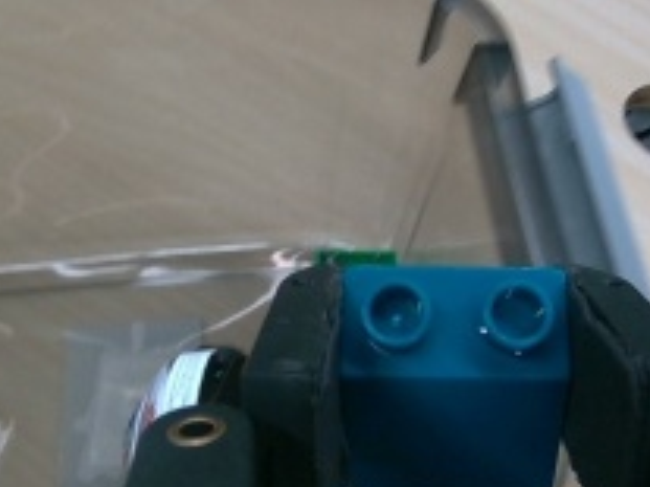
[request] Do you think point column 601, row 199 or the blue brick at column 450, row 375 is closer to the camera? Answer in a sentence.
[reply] Between point column 601, row 199 and the blue brick at column 450, row 375, the one closer to the camera is the blue brick at column 450, row 375.
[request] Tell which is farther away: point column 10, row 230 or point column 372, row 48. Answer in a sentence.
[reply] Of point column 10, row 230 and point column 372, row 48, the one sitting further away is point column 10, row 230.
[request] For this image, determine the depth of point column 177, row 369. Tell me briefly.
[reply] Point column 177, row 369 is at a depth of 19.7cm.
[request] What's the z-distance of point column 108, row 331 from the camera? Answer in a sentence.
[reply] The distance between the lens and point column 108, row 331 is 27.0cm.
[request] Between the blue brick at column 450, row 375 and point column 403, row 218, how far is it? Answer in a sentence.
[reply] The segment joining point column 403, row 218 and the blue brick at column 450, row 375 has a length of 16.5cm.
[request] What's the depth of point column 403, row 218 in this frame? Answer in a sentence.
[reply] Seen from the camera, point column 403, row 218 lies at a depth of 24.9cm.
